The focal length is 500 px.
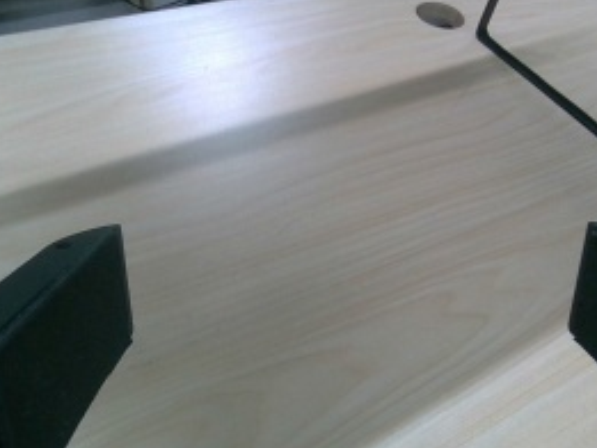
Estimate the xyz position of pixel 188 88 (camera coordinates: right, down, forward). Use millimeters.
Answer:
(-82, -102, 371)

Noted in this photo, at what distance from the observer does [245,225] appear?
0.293 m

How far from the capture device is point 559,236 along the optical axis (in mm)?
312

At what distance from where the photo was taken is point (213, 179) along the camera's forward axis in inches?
12.36

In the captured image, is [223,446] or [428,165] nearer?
[223,446]

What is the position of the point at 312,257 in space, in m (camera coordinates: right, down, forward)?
(0.008, 0.019, 0.283)

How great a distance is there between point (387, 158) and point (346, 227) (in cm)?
7.2

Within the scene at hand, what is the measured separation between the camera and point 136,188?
30.3 cm

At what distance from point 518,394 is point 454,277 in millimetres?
69

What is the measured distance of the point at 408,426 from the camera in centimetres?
22.9

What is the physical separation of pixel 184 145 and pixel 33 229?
106mm

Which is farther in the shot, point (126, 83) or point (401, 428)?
point (126, 83)

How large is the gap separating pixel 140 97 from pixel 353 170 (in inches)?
6.42

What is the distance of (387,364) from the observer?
0.809 ft

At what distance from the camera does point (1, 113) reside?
333mm

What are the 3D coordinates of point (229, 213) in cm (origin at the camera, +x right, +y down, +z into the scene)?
(-4.1, -0.6, 29.7)

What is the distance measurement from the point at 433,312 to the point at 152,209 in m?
0.171

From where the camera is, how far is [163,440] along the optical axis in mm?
215

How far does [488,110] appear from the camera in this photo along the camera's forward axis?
0.389 metres

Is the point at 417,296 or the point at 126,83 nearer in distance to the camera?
the point at 417,296

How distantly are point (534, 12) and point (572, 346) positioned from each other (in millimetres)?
392
